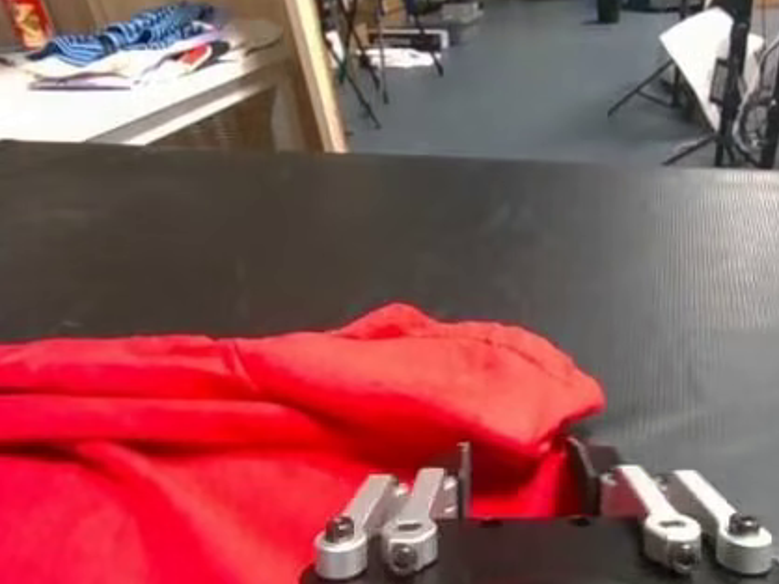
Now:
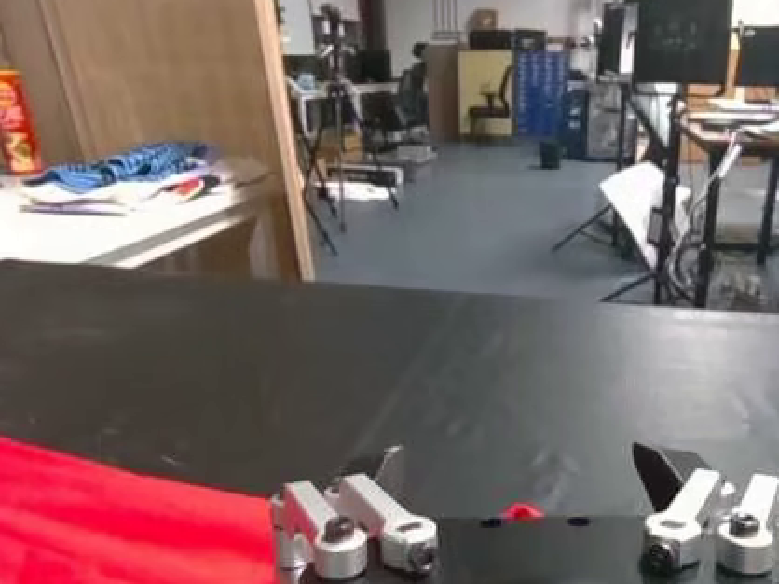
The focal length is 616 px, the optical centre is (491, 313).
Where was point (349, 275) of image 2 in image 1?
[391, 147]
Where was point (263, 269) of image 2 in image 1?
[288, 143]
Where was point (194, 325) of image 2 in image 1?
[177, 204]
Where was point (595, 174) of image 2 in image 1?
[657, 26]
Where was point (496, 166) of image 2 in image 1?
[548, 23]
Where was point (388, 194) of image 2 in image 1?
[432, 60]
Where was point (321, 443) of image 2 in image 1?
hidden
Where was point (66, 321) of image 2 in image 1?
[49, 204]
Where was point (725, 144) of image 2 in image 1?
out of view
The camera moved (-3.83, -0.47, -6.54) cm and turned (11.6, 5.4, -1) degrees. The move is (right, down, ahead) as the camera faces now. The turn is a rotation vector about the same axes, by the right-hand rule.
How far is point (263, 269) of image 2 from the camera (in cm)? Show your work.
Same point in image 1: (288, 143)
Lens distortion: small
With the camera's turn undone = (288, 143) rotated by (-11.6, -5.4, 1) degrees = (232, 264)
Disparity in x = 232 - 263 = -31 px
Pixels from centre = 232 - 491 = -259 px
Depth = (focal length * move right - pixels from centre * move ahead) / disparity = (616 * (-3.83) - (-259) * (-6.54)) / (-31) = (-2359.28 - 1693.86) / (-31) = -4053.14 / (-31) = 130.7 cm
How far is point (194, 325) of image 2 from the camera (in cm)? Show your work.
Same point in image 1: (177, 204)
Lens distortion: small
With the camera's turn undone = (177, 204) rotated by (-11.6, -5.4, 1) degrees = (107, 321)
Disparity in x = 107 - 194 = -87 px
Pixels from centre = 107 - 491 = -384 px
Depth = (focal length * move right - pixels from centre * move ahead) / disparity = (616 * (-3.83) - (-384) * (-6.54)) / (-87) = (-2359.28 - 2511.36) / (-87) = -4870.64 / (-87) = 56.0 cm
